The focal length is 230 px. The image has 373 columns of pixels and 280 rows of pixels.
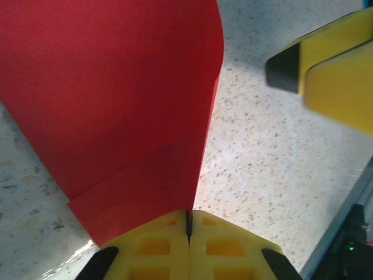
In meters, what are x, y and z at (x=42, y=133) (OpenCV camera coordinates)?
(-0.059, -0.003, 0.093)

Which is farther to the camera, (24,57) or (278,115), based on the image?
(278,115)

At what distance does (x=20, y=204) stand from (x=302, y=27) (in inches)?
11.25

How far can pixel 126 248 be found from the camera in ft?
0.20

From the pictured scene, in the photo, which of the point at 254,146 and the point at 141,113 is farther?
the point at 254,146

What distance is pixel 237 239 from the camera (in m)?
0.07

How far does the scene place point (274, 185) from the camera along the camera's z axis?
20.8 centimetres

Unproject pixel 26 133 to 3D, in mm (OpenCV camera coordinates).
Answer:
(-63, -2, 89)

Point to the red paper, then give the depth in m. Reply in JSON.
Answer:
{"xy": [116, 87], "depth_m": 0.113}

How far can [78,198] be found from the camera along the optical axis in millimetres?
101

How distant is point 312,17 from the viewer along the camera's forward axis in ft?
0.85

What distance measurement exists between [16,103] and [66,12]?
0.148 feet

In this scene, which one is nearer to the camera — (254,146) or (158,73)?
(158,73)

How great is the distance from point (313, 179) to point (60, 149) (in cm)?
26.2

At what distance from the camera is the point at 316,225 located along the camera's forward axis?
26.6 centimetres

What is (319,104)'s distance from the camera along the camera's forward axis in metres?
0.08

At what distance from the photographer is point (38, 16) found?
0.09m
